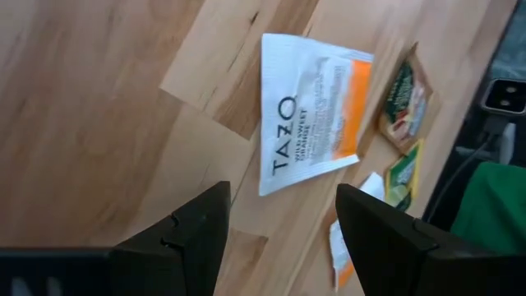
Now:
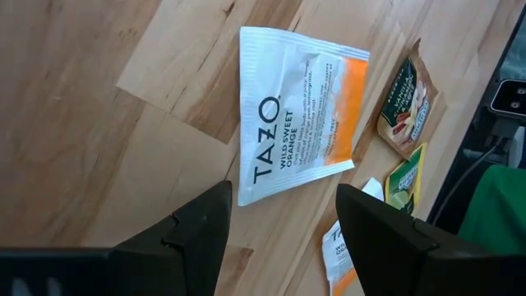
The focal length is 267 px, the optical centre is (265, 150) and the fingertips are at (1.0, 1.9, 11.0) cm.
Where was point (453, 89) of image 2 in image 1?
[447, 88]
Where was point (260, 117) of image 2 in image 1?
[279, 115]
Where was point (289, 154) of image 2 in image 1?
[302, 148]
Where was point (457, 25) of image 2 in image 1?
[450, 29]
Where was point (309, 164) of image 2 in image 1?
[319, 158]
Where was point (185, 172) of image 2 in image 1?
[212, 164]
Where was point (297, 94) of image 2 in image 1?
[311, 94]
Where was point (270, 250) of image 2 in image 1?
[284, 238]
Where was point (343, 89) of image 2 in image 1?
[350, 89]
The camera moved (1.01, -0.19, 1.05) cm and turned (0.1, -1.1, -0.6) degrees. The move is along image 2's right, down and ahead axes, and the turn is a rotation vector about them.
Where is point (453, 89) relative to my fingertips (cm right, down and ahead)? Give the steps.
In image 1: (447, 88)
Lens distortion: small
With the camera's turn undone = (447, 88) rotated by (-0.1, 1.1, 0.6) degrees = (455, 90)
Disparity in x = 455 - 453 = 2 px, too small to triangulate
Depth by eye: about 26.5 cm
Right of the camera: about 18.9 cm
Down from the camera: about -6.2 cm
Offset = (right, down, depth) - fingertips = (18.9, -6.2, 26.5) - (1.0, 1.9, 11.0) = (17.9, -8.1, 15.5) cm
Would the fingertips close on that exact spot? no
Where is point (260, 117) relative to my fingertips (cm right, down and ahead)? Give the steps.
In image 1: (279, 115)
Lens distortion: small
With the camera's turn undone = (279, 115) rotated by (-0.1, 1.1, 0.6) degrees = (285, 116)
Disparity in x = 285 - 260 = 25 px
Pixels from centre = 285 - 265 = 20 px
Depth = (focal length * move right - pixels from centre * move ahead) / disparity = (267 * 1.01 - 20 * 1.05) / 25 = (269.67 - 21) / 25 = 248.67 / 25 = 9.9 cm
Right of the camera = (x - centre x) * depth / focal length = (260 - 265) * 9.9 / 267 = -0.2 cm
Down from the camera = (y - centre y) * depth / focal length = (117 - 150) * 9.9 / 267 = -1.2 cm
Offset = (right, down, depth) - fingertips = (-0.2, -1.2, 9.9) - (1.0, 1.9, 11.0) = (-1.2, -3.1, -1.1) cm
Would the fingertips close on that exact spot? no
